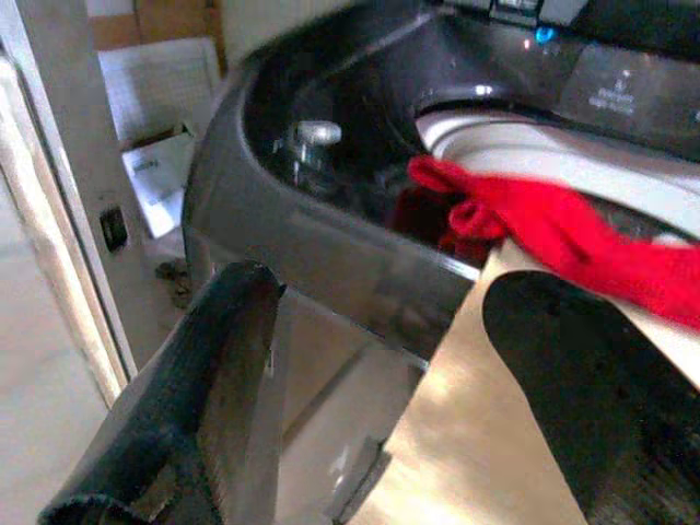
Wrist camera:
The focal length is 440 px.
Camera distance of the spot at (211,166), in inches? 9.6
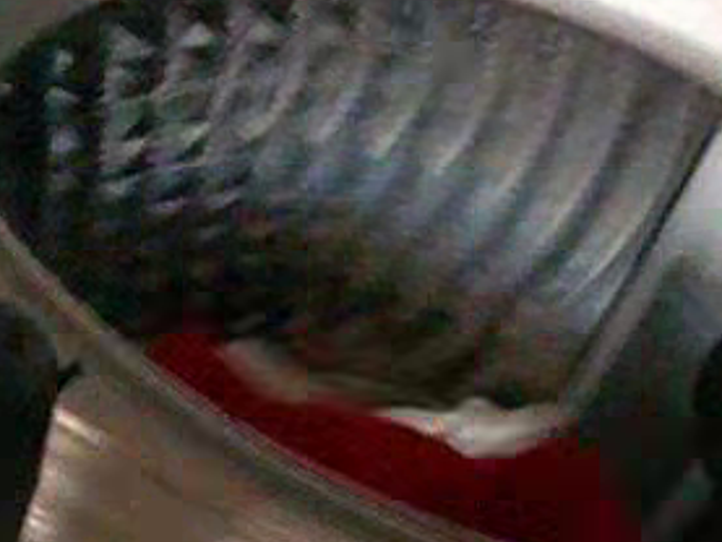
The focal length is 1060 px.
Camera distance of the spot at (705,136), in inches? 22.0
